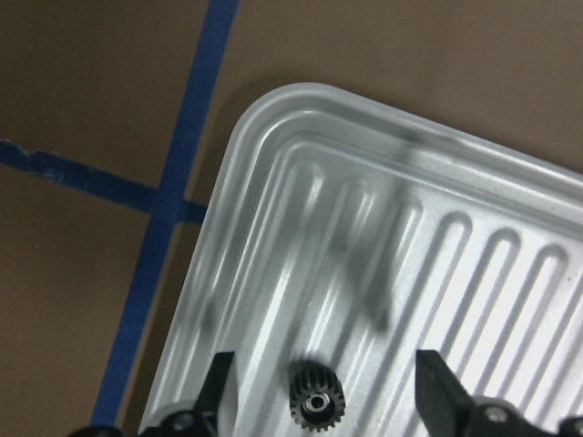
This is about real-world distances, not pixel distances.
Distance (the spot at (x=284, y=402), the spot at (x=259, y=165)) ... 0.097 metres.
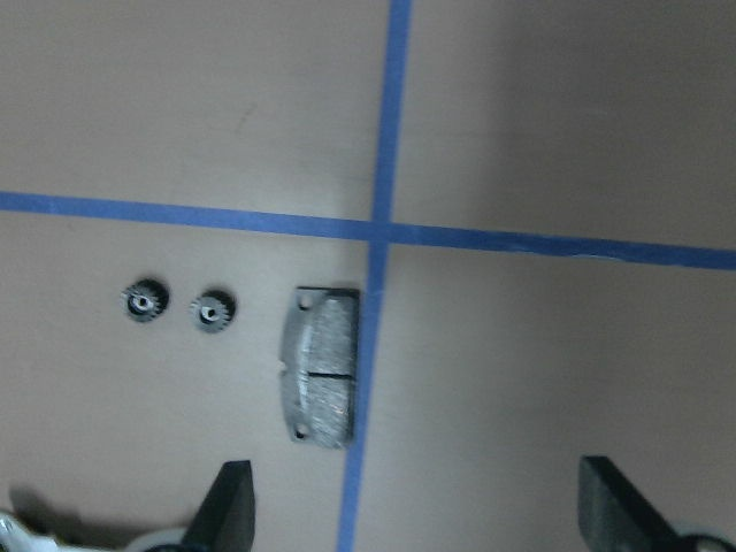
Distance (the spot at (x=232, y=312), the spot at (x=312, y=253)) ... 0.054 metres.
